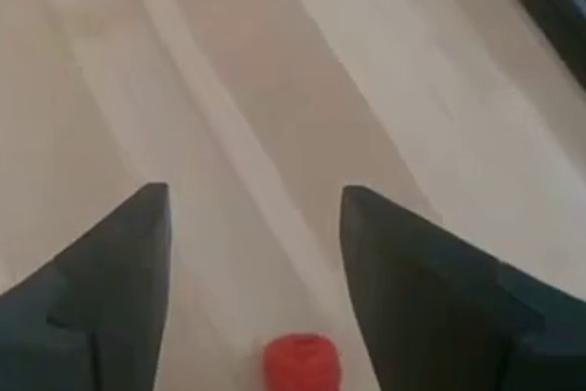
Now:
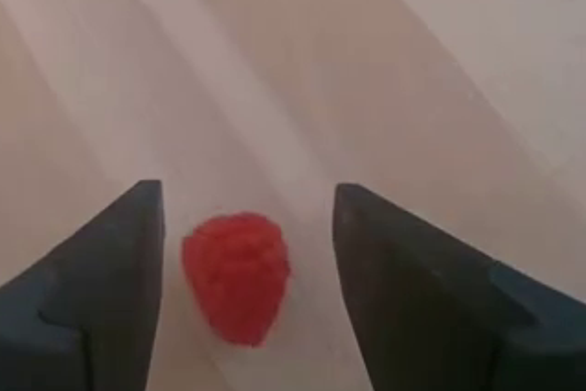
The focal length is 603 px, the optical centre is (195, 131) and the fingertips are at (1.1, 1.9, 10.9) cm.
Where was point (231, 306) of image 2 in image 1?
out of view
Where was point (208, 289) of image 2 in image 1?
[278, 387]
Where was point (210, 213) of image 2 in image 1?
[279, 333]
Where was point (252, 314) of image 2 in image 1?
out of view
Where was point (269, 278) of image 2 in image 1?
[325, 381]
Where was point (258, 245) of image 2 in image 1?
[316, 357]
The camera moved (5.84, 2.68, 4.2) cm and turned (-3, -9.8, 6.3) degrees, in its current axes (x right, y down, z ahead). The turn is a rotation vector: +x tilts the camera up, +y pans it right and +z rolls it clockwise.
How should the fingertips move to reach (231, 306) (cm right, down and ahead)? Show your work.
In image 1: out of view, so can't triangulate
Depth: about 11.9 cm
Right of the camera = (x - centre x) * depth / focal length = (231 - 195) * 11.9 / 603 = 0.7 cm
Down from the camera = (y - centre y) * depth / focal length = (306 - 131) * 11.9 / 603 = 3.5 cm
From the fingertips = (right, down, depth) - fingertips = (0.7, 3.5, 11.9) - (1.1, 1.9, 10.9) = (-0.4, 1.6, 1.0) cm
Between the fingers? no
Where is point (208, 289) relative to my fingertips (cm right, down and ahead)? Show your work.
In image 1: (278, 387)
Lens distortion: small
With the camera's turn undone = (278, 387) rotated by (3, 9.8, -6.3) degrees = (411, 344)
Parallax in x = 411 - 208 = 203 px
Pixels from centre = 411 - 195 = 216 px
Depth = (focal length * move right - pixels from centre * move ahead) / parallax = (603 * 5.84 - 216 * 4.2) / 203 = (3521.52 - 907.2) / 203 = 2614.32 / 203 = 12.9 cm
Right of the camera = (x - centre x) * depth / focal length = (208 - 195) * 12.9 / 603 = 0.3 cm
Down from the camera = (y - centre y) * depth / focal length = (289 - 131) * 12.9 / 603 = 3.4 cm
From the fingertips = (right, down, depth) - fingertips = (0.3, 3.4, 12.9) - (1.1, 1.9, 10.9) = (-0.8, 1.5, 2.0) cm
Between the fingers? no
